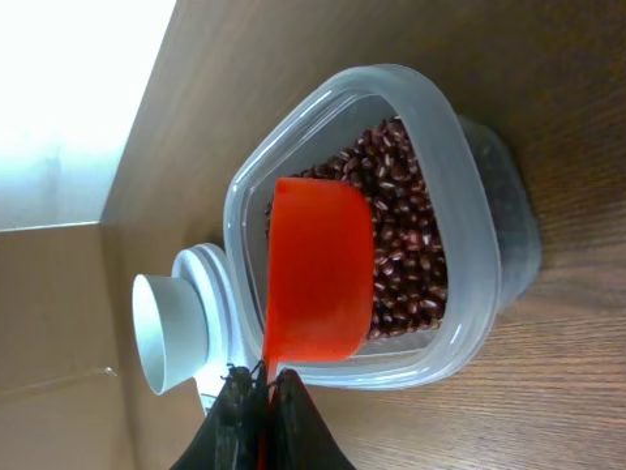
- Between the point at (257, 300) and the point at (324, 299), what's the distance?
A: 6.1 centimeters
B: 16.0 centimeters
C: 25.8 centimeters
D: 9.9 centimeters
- B
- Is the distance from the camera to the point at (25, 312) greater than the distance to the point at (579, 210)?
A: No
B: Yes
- B
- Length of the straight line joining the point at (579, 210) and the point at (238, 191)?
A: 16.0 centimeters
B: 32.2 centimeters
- A
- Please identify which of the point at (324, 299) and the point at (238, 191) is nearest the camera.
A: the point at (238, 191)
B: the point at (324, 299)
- B
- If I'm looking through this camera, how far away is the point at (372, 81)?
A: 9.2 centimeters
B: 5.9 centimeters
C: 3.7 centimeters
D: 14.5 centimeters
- D
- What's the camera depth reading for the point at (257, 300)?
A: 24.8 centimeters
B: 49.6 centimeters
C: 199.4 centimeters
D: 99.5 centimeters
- A
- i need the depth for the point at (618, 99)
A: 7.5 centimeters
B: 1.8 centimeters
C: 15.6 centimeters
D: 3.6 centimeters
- C
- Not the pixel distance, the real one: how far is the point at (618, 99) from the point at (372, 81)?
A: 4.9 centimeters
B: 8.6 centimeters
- B
